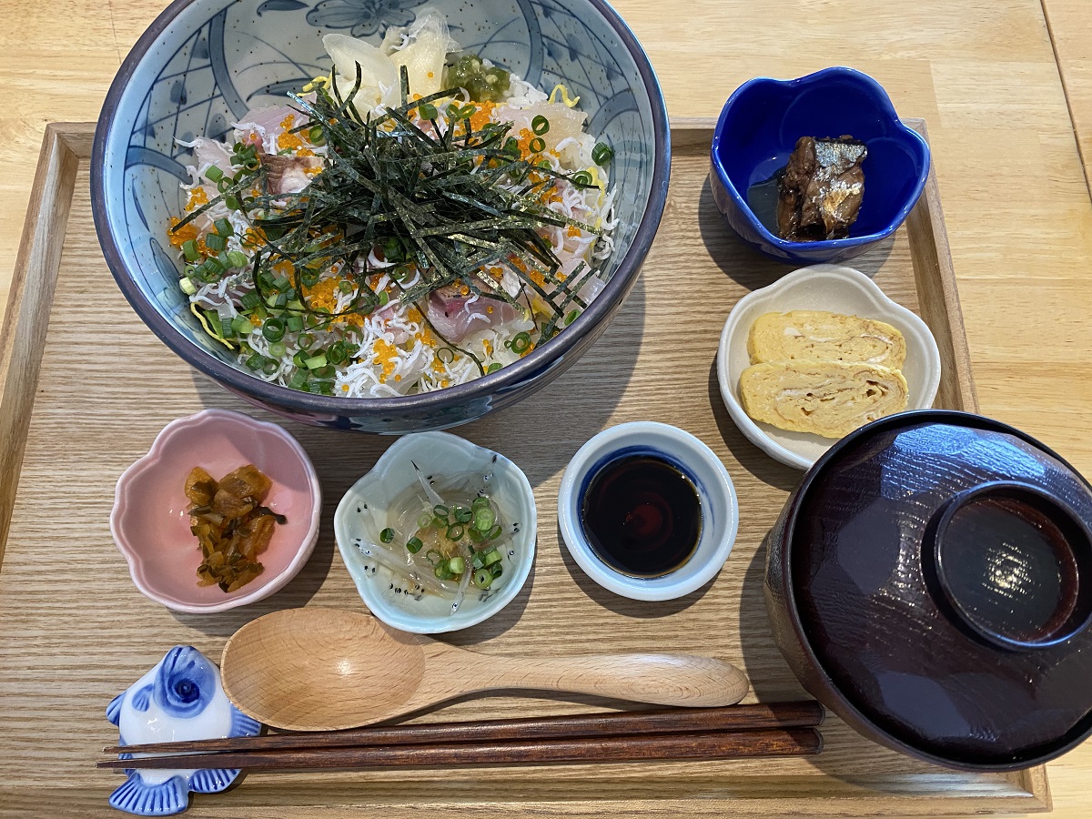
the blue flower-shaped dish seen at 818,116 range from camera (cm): 31.8
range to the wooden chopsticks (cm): 25.5
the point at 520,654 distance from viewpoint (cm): 26.9
